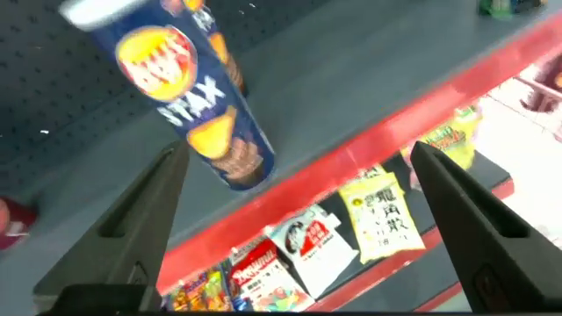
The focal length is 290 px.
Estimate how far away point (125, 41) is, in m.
0.176
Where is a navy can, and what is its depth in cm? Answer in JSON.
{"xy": [154, 40], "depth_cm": 18.0}
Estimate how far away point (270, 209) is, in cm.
30.4
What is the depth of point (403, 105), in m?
0.299
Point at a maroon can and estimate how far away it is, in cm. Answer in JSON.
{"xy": [18, 218], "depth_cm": 39.8}
